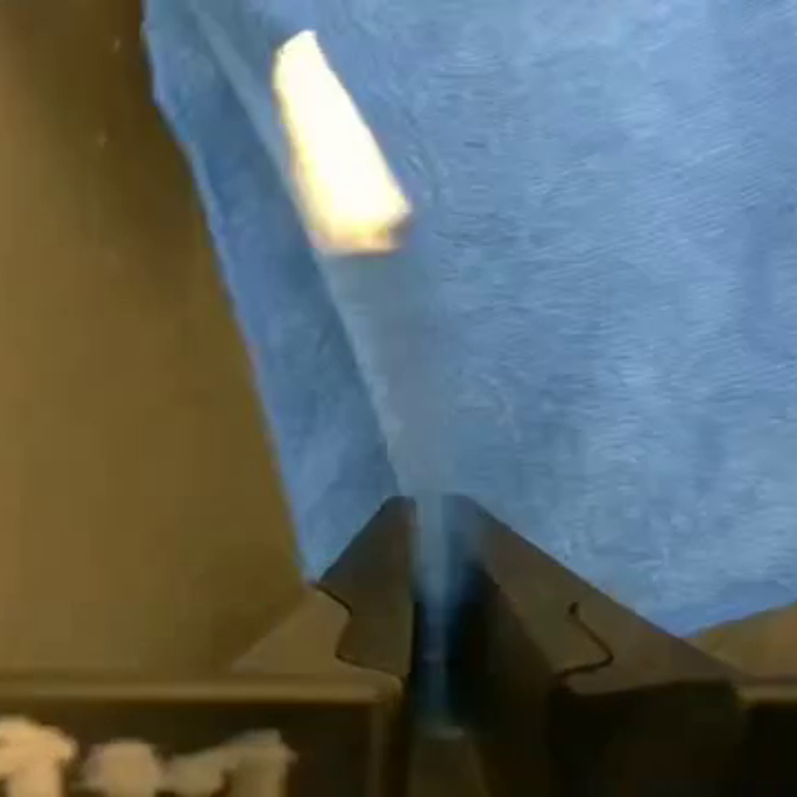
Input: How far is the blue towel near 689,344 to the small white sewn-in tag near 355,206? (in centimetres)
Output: Best guess: 6.8 cm.
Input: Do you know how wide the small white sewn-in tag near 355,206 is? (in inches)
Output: Around 0.7 in across.
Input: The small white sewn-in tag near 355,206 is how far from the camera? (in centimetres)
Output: 14.1 cm.
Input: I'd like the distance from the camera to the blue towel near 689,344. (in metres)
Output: The blue towel near 689,344 sits about 0.130 m away.
